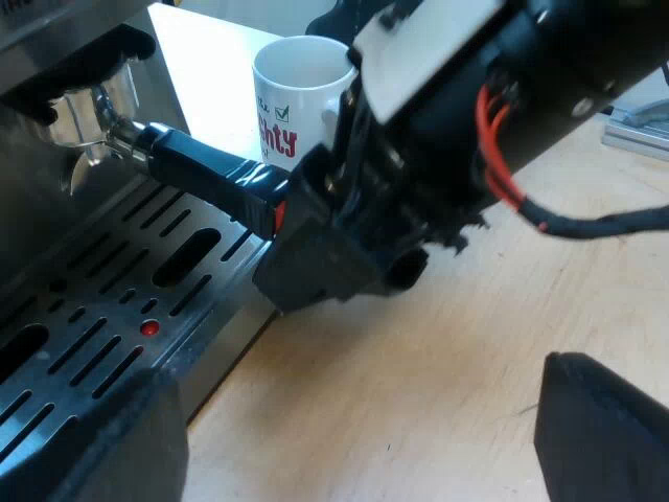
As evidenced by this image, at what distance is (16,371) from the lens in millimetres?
336

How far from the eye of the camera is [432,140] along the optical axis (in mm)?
209

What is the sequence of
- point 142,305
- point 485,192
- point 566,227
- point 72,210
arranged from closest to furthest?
point 566,227
point 485,192
point 142,305
point 72,210

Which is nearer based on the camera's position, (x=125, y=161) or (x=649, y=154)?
(x=125, y=161)

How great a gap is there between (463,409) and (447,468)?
0.04 meters

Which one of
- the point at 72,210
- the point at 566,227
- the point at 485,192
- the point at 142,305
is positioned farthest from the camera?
the point at 72,210

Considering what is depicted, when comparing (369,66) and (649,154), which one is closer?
(369,66)

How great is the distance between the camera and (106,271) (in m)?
0.39

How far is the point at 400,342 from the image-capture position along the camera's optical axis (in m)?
0.42

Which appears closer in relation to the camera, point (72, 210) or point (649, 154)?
point (72, 210)

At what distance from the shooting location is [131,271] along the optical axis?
1.270 feet

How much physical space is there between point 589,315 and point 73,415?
1.080 ft

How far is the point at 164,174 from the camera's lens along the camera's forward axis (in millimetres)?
305

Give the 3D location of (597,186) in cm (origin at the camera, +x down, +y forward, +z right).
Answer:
(-6.7, 53.6, 21.3)

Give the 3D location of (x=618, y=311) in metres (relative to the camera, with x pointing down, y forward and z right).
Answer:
(0.031, 0.442, 0.190)

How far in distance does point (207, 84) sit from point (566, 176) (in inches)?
14.08

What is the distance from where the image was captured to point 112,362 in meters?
0.34

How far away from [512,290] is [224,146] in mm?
284

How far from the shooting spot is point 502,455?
1.204 ft

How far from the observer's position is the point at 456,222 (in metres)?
0.22

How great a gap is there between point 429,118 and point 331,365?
234 mm

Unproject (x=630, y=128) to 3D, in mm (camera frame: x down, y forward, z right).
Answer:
(-124, 570, 256)

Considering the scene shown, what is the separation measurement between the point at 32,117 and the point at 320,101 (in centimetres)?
23.2
